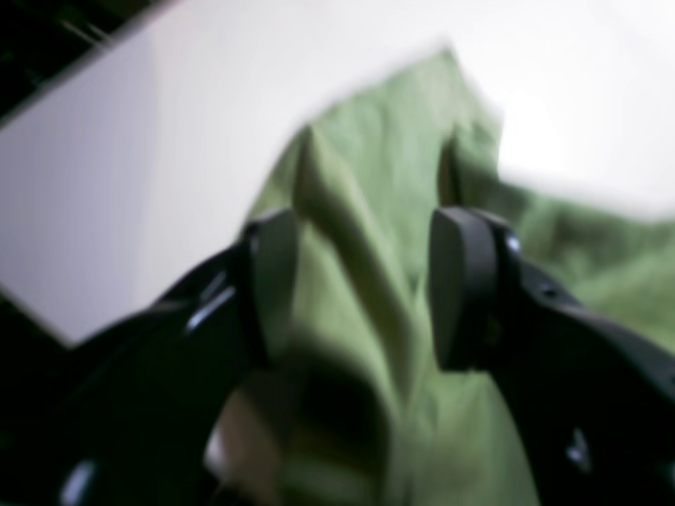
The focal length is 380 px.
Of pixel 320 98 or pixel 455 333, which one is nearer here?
pixel 455 333

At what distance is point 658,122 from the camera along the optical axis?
316mm

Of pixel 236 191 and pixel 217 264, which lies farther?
pixel 236 191

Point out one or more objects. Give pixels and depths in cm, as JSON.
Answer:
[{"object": "t-shirt", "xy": [346, 210], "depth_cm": 23.8}]

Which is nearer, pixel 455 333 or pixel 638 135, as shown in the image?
pixel 455 333

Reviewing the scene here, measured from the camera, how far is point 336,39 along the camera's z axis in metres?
0.33

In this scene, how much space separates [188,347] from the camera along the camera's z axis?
0.07 meters

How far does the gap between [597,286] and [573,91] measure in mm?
197

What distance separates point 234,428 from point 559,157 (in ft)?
0.99

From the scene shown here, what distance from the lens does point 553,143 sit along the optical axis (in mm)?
300

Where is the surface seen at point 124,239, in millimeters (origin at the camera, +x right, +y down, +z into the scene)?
(-132, -8, 251)

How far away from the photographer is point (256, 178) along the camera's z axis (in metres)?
0.27

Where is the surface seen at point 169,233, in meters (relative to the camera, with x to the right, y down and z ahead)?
(-0.107, -0.012, 0.254)

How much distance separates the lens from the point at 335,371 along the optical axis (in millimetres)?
206

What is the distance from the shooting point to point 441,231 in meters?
0.10

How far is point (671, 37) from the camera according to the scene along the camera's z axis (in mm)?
365

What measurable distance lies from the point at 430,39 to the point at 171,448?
0.37 meters

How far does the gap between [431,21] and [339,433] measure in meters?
0.35
